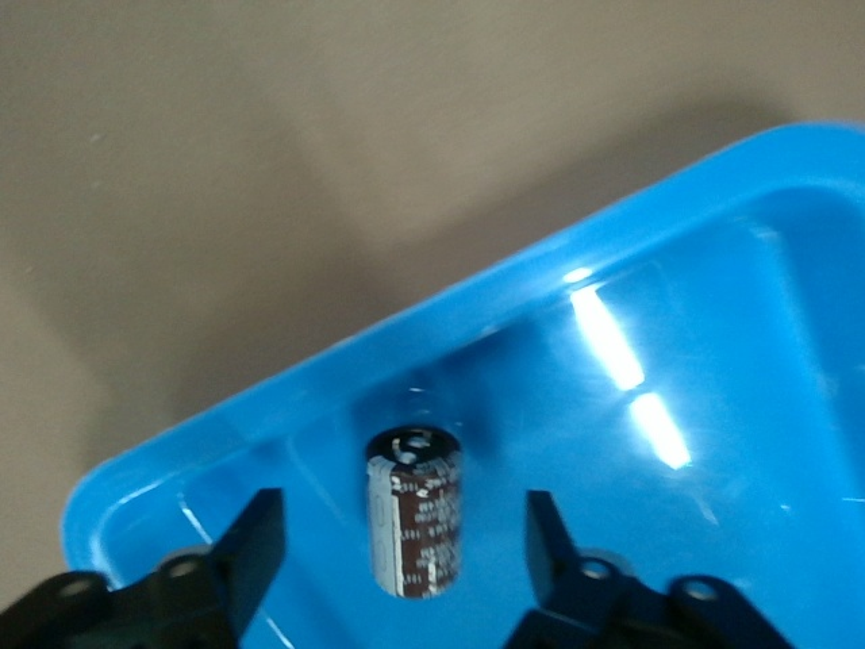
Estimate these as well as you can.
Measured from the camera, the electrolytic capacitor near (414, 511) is 16.0 cm away.
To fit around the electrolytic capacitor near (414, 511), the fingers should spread 3.0 cm.
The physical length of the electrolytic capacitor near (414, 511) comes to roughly 5.4 cm.
